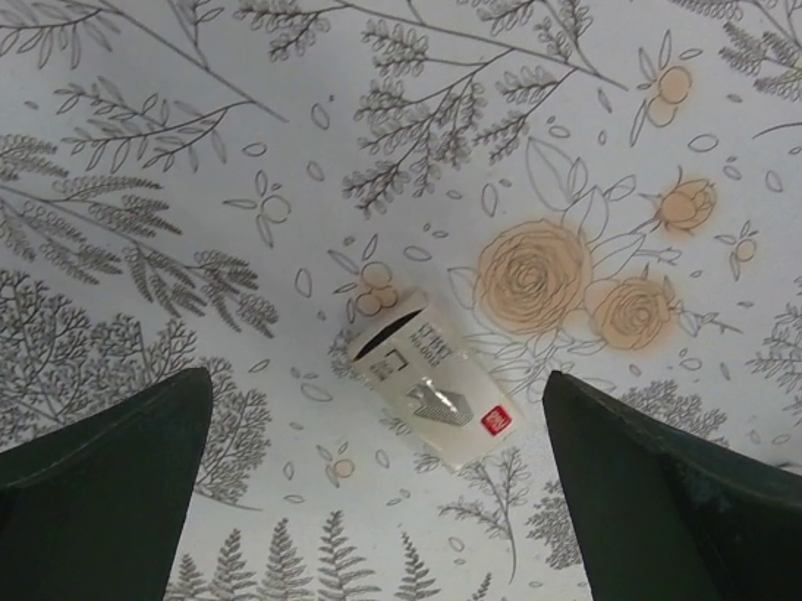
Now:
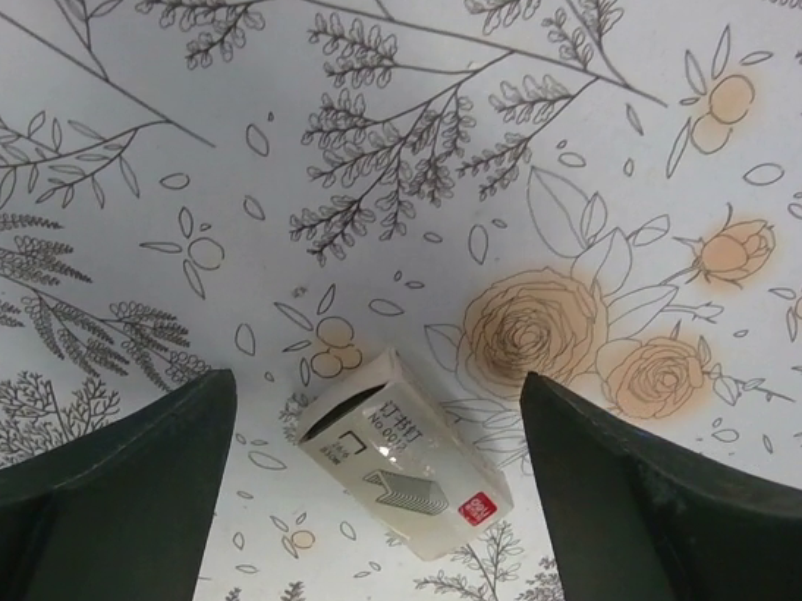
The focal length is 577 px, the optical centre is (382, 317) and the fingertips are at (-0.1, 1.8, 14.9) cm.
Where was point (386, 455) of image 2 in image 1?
[422, 371]
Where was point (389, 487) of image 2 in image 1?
[424, 400]
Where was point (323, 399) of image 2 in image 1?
[365, 334]
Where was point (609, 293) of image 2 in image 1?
[591, 240]
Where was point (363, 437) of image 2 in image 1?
[405, 355]
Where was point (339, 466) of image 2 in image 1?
[384, 383]
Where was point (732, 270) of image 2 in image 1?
[685, 220]
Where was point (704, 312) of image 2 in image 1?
[666, 256]
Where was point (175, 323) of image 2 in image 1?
[247, 269]
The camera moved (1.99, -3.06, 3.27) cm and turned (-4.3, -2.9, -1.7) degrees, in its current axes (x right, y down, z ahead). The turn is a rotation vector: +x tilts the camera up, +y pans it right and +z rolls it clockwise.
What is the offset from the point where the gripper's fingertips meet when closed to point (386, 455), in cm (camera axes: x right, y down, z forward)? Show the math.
In image 1: (422, 371)
Lens distortion: small
Without the rotation = (422, 371) rotated by (4.3, 2.9, 1.7) degrees = (450, 329)
Shift in y = 329 - 455 = -126 px
Pixels from centre = 329 - 317 = 12 px
Depth = (focal length × move down - pixels from centre × move ahead) / shift = (577 × (-3.06) - 12 × 3.27) / (-126) = (-1765.62 - 39.24) / (-126) = -1804.86 / (-126) = 14.3 cm
Right of the camera = (x - centre x) × depth / focal length = (386 - 382) × 14.3 / 577 = 0.1 cm
Down from the camera = (y - centre y) × depth / focal length = (455 - 317) × 14.3 / 577 = 3.4 cm
From the fingertips = (right, down, depth) - fingertips = (0.1, 3.4, 14.3) - (-0.1, 1.8, 14.9) = (0.2, 1.6, -0.6) cm
Would the fingertips close on that exact spot? yes
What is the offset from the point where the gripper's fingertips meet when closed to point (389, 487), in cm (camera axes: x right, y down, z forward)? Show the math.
In image 1: (424, 400)
Lens distortion: small
Without the rotation = (424, 400) rotated by (4.3, 2.9, 1.7) degrees = (451, 358)
Shift in y = 358 - 487 = -129 px
Pixels from centre = 358 - 317 = 41 px
Depth = (focal length × move down - pixels from centre × move ahead) / shift = (577 × (-3.06) - 41 × 3.27) / (-129) = (-1765.62 - 134.07) / (-129) = -1899.69 / (-129) = 14.7 cm
Right of the camera = (x - centre x) × depth / focal length = (389 - 382) × 14.7 / 577 = 0.2 cm
Down from the camera = (y - centre y) × depth / focal length = (487 - 317) × 14.7 / 577 = 4.3 cm
From the fingertips = (right, down, depth) - fingertips = (0.2, 4.3, 14.7) - (-0.1, 1.8, 14.9) = (0.3, 2.5, -0.2) cm
Would the fingertips close on that exact spot? maybe
